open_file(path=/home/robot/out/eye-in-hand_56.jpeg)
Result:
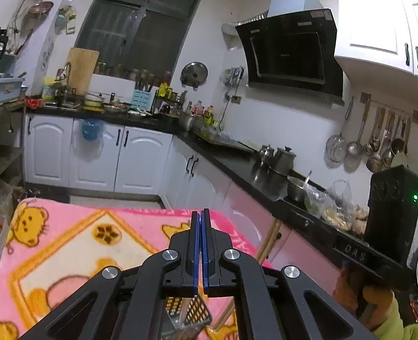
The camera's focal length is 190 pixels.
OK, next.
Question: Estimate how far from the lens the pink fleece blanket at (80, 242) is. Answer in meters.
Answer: approximately 0.40 m

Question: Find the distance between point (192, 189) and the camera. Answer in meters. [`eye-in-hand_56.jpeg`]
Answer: approximately 1.21 m

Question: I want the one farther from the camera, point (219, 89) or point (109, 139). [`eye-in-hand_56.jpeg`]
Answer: point (219, 89)

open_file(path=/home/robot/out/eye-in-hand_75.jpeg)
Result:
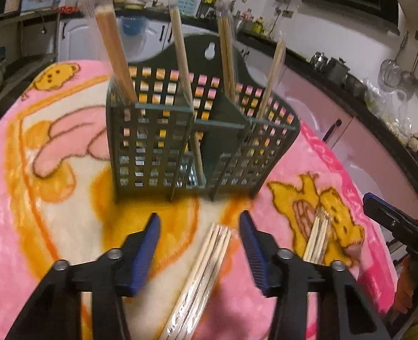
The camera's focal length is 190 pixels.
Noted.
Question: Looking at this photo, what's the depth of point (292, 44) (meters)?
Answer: approximately 1.22 m

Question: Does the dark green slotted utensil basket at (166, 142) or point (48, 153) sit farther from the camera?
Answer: point (48, 153)

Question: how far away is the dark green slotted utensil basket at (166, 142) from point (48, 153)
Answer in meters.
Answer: approximately 0.18 m

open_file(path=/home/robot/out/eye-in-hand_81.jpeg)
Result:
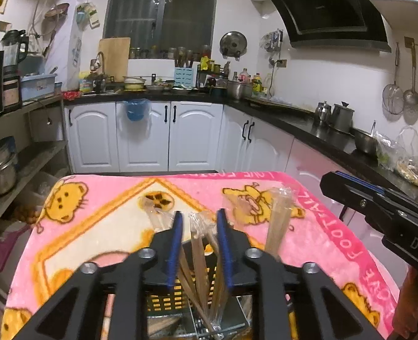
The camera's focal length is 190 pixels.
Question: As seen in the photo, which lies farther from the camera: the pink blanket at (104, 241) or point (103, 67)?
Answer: point (103, 67)

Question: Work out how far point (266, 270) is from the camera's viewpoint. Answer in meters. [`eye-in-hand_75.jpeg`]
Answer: approximately 0.07 m

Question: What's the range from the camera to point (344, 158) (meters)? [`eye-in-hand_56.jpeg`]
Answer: approximately 0.91 m

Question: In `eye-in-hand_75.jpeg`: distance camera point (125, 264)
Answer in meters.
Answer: approximately 0.07 m

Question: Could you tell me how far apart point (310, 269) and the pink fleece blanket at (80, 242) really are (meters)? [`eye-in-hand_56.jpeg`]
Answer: approximately 0.71 m

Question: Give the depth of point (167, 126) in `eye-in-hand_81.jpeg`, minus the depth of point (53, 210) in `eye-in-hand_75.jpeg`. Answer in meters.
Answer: 1.25 m

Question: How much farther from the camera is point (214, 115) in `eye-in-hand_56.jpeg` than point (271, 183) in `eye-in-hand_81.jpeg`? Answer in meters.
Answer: 1.38 m

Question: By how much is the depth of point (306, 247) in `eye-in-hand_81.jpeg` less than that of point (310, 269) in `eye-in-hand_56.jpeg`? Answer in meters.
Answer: 0.14 m

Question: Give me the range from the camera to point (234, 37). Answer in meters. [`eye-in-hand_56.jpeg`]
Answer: approximately 1.88 m

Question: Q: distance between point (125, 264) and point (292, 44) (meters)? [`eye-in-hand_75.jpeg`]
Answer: approximately 1.75 m

